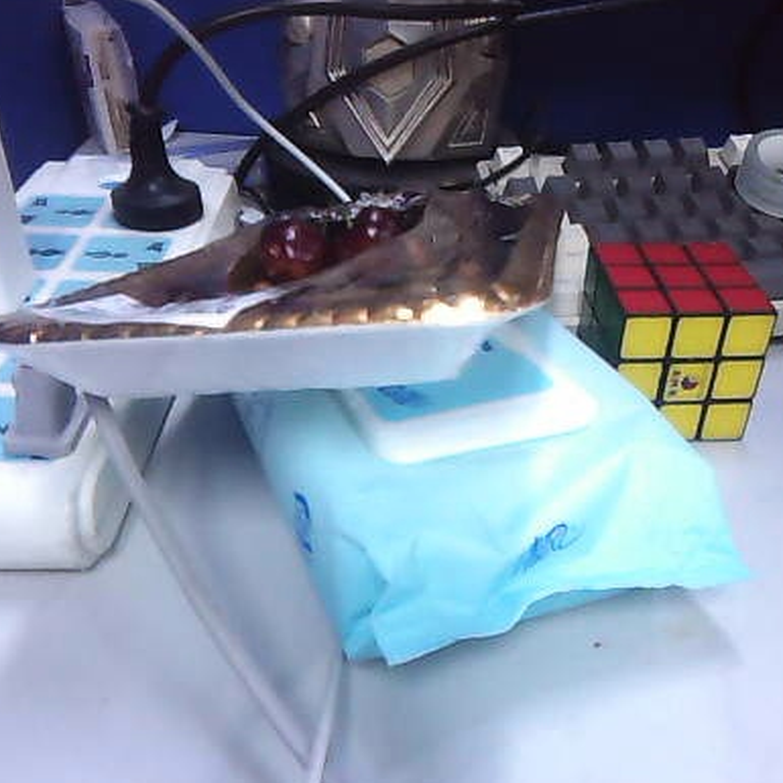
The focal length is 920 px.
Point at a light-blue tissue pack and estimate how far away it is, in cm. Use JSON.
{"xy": [436, 554], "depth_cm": 24.4}
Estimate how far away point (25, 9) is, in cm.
50.0
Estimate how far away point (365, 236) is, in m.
0.35
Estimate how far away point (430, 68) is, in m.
0.46
